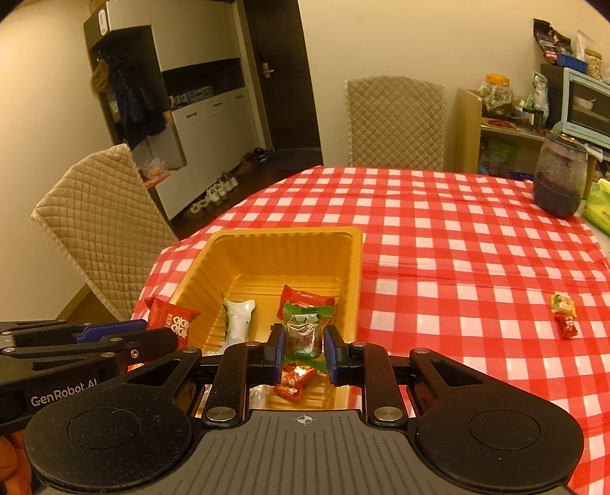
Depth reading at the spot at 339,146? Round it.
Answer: The image puts the spot at 339,146 at a depth of 146cm.
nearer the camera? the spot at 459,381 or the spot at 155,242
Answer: Between the spot at 459,381 and the spot at 155,242, the one closer to the camera is the spot at 459,381.
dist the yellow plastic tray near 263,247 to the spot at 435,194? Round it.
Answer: Measured point to point, the yellow plastic tray near 263,247 and the spot at 435,194 are 38cm apart.
